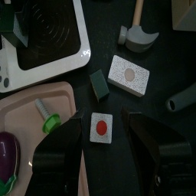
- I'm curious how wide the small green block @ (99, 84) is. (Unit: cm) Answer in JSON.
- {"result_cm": 2.1}
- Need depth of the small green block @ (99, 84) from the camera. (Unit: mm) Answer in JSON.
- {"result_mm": 191}
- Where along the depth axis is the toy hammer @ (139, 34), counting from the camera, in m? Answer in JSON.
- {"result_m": 0.211}
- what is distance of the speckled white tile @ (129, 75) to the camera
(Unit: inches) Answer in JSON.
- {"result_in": 8.0}
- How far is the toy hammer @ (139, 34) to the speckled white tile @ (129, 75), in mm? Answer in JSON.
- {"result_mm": 59}
